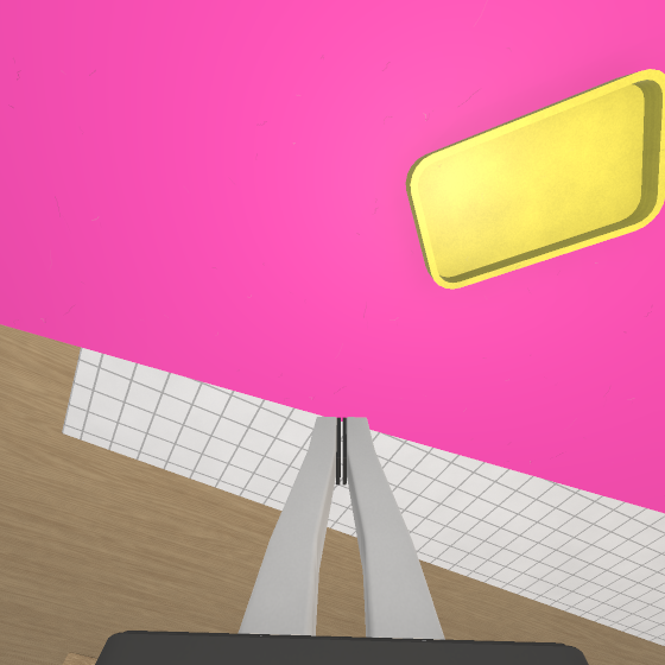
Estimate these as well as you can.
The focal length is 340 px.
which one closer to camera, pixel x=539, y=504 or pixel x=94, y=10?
pixel x=94, y=10
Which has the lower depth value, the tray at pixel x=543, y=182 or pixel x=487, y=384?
tray at pixel x=543, y=182
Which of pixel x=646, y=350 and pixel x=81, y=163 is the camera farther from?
pixel x=646, y=350
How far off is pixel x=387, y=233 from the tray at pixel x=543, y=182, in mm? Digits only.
72
